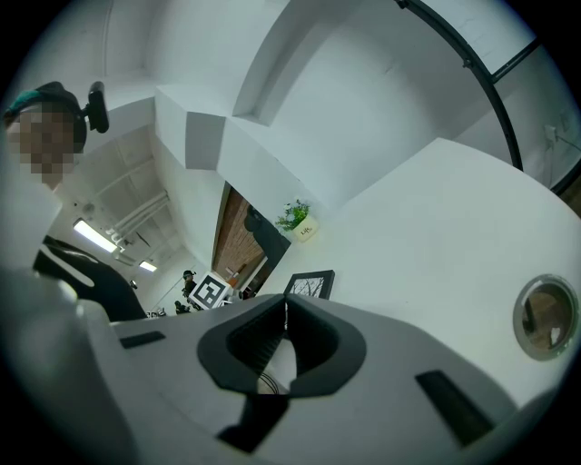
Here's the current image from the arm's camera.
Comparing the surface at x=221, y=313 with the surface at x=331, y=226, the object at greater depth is the surface at x=331, y=226.
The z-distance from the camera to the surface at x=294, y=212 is 0.57 m.
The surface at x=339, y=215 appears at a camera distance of 0.52 m.
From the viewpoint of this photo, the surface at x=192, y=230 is 2.39 m away.
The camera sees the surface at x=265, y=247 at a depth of 1.26 m.
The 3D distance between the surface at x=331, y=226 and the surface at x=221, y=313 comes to 0.48 m.
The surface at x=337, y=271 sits 0.28 m from the camera.
